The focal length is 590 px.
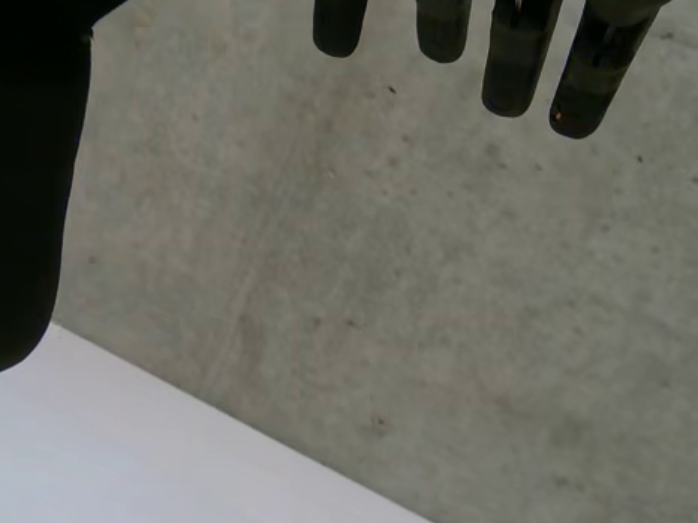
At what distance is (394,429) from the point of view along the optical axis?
671 millimetres

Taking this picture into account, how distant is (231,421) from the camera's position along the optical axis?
2.292 feet

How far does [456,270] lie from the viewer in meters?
0.653

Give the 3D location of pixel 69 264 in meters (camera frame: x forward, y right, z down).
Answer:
(0.760, -0.369, 0.004)

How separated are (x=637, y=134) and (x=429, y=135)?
208 mm

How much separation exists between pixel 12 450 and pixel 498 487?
48.7 centimetres

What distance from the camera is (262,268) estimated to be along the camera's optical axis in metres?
0.702

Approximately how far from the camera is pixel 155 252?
73.3 centimetres

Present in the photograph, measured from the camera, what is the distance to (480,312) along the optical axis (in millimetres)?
648

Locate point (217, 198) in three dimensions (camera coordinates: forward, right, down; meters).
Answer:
(0.713, -0.159, -0.076)

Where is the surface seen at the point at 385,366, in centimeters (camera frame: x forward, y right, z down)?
(67.2, 4.1, 12.0)

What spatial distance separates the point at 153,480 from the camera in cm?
51.1

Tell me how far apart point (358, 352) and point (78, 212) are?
16.10 inches

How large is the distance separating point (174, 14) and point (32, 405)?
0.481m

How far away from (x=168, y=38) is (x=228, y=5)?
86mm

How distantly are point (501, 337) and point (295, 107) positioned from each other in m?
0.348

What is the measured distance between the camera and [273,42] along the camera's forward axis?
69.3 cm

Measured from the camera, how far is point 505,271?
25.24 inches
